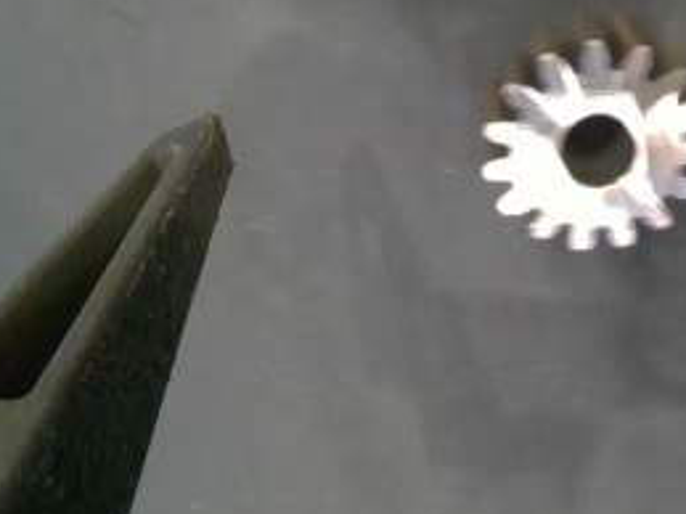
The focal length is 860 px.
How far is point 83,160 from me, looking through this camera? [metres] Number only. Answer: 0.202
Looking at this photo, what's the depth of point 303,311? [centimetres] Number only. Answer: 21.5
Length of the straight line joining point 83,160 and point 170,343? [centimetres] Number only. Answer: 10.4
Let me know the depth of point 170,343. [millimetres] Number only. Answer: 110
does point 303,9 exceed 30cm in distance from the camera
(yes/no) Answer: no
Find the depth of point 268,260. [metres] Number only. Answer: 0.209
